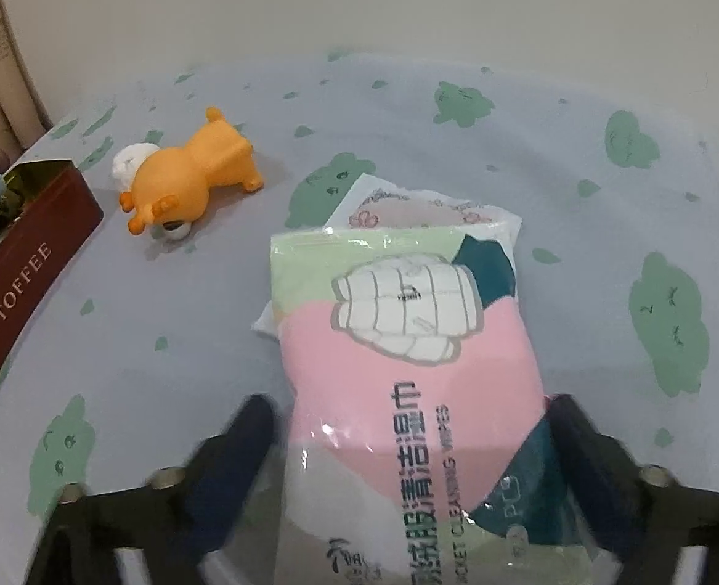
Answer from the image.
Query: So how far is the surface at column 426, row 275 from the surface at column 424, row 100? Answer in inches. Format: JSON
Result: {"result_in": 7.3}
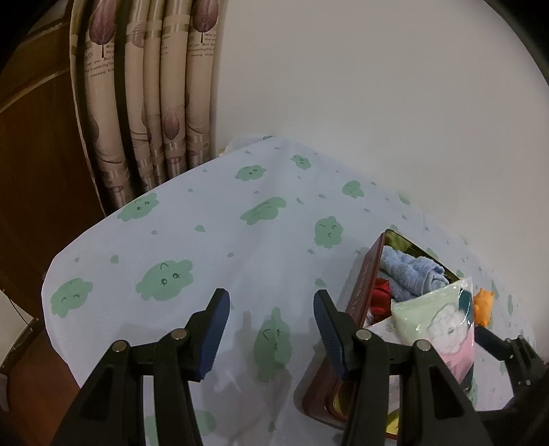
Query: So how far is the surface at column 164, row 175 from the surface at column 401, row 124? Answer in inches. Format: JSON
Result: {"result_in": 27.1}
